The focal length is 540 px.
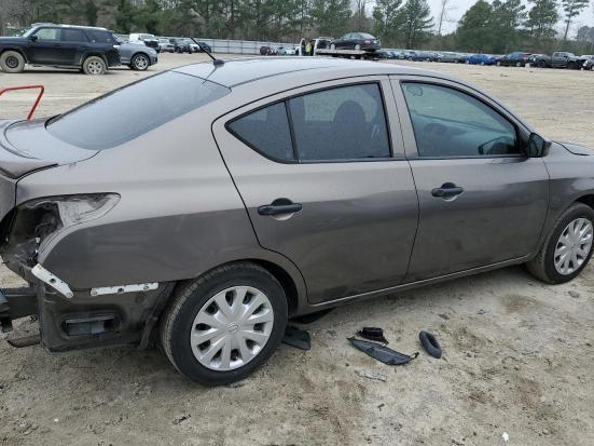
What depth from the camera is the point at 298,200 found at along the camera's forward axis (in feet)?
9.27

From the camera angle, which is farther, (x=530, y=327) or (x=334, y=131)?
(x=530, y=327)

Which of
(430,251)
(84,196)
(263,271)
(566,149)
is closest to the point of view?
(84,196)

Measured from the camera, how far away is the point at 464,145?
11.9ft

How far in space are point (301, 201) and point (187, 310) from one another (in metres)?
0.80

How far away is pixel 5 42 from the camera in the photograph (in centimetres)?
1847

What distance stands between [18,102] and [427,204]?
1272 cm

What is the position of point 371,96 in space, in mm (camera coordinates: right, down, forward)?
(443, -753, 3255)

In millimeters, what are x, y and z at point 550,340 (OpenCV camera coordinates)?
(1641, 761, 3573)

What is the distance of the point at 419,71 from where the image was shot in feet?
11.6

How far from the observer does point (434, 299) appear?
4.03 metres

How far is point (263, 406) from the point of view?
2798 millimetres

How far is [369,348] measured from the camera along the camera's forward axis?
131 inches

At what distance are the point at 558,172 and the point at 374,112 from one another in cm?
164

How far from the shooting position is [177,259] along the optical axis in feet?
8.28

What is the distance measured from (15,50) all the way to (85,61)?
229 cm

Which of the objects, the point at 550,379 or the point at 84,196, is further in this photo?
the point at 550,379

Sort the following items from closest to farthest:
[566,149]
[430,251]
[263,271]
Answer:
1. [263,271]
2. [430,251]
3. [566,149]

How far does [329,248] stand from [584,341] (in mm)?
1891

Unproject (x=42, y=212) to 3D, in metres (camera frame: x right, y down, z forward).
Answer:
(-1.15, -0.05, 2.44)

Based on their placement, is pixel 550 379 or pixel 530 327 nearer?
pixel 550 379

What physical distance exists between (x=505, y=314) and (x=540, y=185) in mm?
946

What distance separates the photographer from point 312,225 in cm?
289
